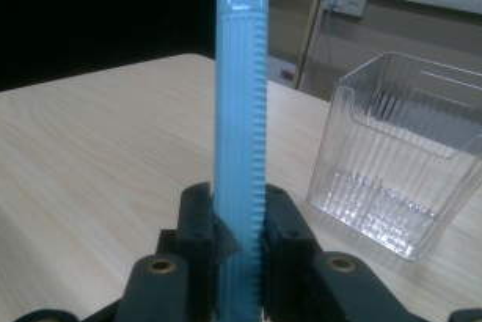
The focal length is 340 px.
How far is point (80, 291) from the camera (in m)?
0.211
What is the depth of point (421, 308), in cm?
22.0
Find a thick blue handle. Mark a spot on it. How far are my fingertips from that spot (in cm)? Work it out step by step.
Where the fingertips would meet: at (227, 208), depth ≈ 11.2 cm
Thick blue handle: at (241, 142), depth ≈ 7.9 cm
Ahead = object depth - fingertip depth = 7.9 - 11.2 = -3.3 cm
Right of the fingertips ≈ 0.1 cm
Down from the fingertips ≈ -1.7 cm
Distance = sqrt(ahead^2 + right^2 + down^2) = sqrt((-3.3)^2 + 0.1^2 + (-1.7)^2) = 3.7 cm
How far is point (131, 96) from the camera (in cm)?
44.7
